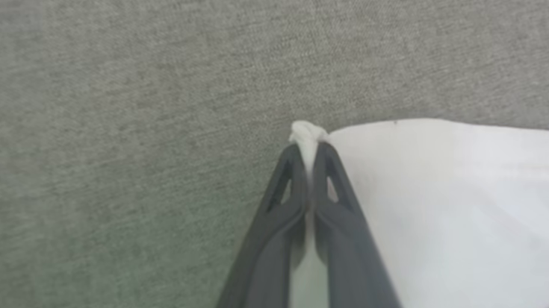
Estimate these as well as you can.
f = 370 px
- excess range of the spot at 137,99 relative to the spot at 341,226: 5 cm.
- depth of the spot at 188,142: 13 cm.
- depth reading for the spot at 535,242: 13 cm.
